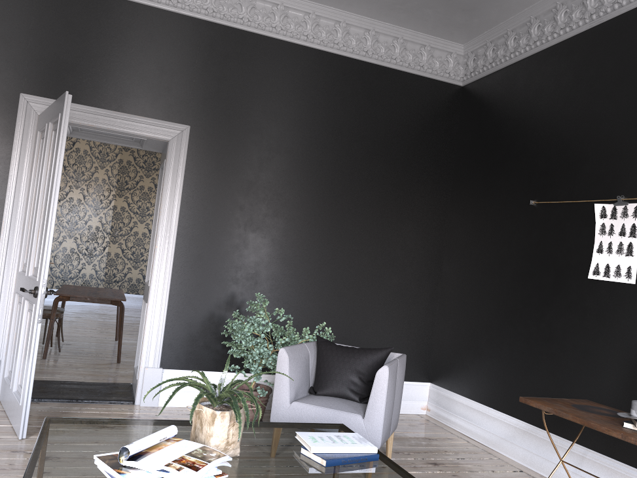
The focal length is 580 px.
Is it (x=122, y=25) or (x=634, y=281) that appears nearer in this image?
(x=634, y=281)

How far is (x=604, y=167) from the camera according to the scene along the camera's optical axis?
4310 millimetres

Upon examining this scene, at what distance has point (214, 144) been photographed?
5373mm

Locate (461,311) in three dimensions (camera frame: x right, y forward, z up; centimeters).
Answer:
(142, 577, -72)

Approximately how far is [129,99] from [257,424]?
11.2ft

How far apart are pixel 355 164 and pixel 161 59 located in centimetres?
207

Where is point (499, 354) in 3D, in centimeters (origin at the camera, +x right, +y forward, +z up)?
(161, 513, -103)

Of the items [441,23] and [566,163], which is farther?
[441,23]

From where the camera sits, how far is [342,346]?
4.34 m

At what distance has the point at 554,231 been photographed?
471cm

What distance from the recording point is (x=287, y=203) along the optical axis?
18.4 feet

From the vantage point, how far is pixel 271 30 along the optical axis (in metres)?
5.54

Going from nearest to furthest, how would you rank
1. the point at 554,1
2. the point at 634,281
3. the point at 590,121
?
the point at 634,281 → the point at 590,121 → the point at 554,1

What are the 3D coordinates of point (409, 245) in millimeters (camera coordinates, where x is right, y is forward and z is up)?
(949, 6055, -65)

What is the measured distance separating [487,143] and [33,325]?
14.1 ft

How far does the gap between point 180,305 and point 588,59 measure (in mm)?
3995

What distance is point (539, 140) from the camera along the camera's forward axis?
503cm

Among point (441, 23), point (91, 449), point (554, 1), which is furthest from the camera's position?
point (441, 23)

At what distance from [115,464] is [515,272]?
4.02 m

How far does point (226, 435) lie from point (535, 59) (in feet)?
14.5

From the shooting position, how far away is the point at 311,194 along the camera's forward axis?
18.7ft

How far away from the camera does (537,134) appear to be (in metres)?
5.06
